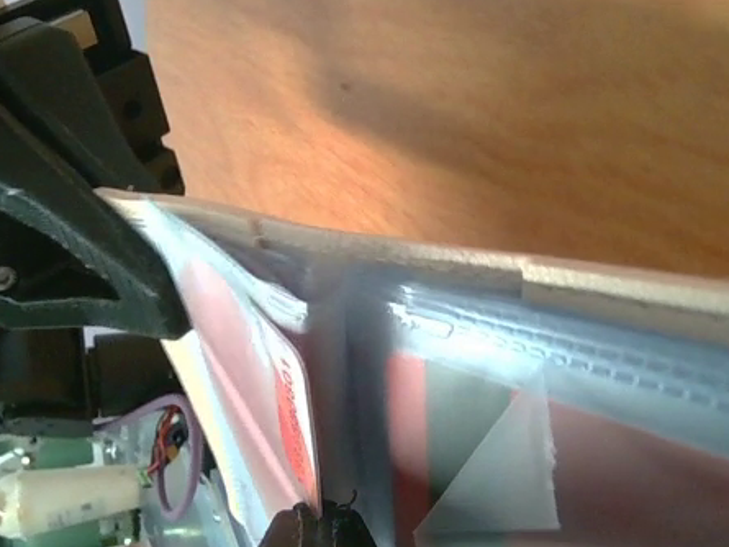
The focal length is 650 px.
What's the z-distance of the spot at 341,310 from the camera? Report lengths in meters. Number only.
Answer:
0.097
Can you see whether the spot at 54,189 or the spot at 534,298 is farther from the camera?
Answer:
spot at 54,189
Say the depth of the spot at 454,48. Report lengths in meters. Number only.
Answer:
0.157
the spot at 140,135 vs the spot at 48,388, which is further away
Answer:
spot at 48,388
